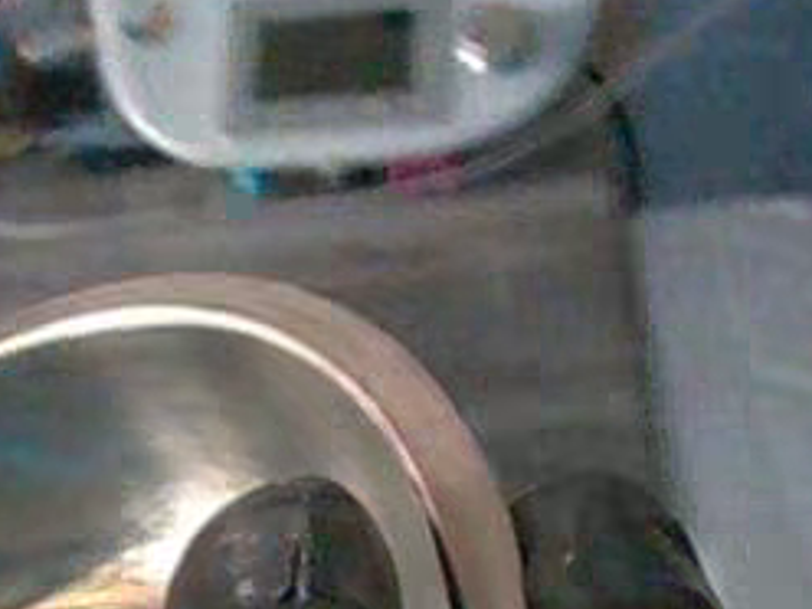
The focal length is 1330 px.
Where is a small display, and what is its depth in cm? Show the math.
Location: (348, 54)
Edges: (254, 62), (414, 50)
Span in the image = sqrt((414 - 254)^2 + (62 - 50)^2) = 160 px
Real span ≈ 8.5 cm
Distance from the camera = focal length * real span / span in the image = 1330 * 8.5 / 160 = 70.7 cm
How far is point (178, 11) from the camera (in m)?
0.72
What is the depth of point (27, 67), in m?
0.88
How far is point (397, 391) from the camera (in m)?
0.11
